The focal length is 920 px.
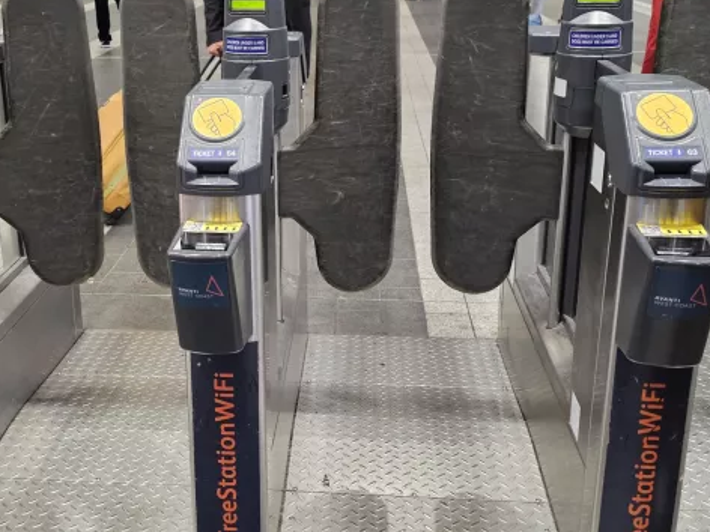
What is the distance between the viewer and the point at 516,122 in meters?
2.71

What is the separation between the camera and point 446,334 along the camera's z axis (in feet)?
11.2

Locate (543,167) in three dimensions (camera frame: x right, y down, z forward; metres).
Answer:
(0.54, -0.29, 2.71)

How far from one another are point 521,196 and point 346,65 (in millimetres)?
647

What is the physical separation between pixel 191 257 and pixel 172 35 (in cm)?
140

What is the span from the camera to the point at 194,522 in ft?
6.85

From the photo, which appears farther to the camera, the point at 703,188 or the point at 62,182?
the point at 62,182

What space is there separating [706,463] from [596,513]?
0.79 meters

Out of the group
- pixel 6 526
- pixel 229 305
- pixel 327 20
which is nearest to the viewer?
pixel 229 305

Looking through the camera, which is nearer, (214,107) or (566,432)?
(214,107)

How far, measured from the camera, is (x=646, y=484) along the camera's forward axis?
6.39ft

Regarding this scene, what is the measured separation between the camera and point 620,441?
6.28 ft

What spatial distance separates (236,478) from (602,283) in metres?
0.88

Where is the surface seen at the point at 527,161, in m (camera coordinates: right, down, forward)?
(0.50, -0.31, 2.72)

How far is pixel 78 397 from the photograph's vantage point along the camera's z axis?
2.90 m

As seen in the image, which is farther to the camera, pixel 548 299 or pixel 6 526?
pixel 548 299

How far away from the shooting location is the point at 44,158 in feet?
8.98

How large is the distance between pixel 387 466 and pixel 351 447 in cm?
14

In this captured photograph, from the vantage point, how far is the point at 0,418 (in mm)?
2638

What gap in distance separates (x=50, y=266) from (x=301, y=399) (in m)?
0.92

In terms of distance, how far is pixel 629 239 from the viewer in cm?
178

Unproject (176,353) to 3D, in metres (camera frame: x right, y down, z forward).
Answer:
(-0.64, 0.31, 3.23)

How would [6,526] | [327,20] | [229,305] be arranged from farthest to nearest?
1. [327,20]
2. [6,526]
3. [229,305]
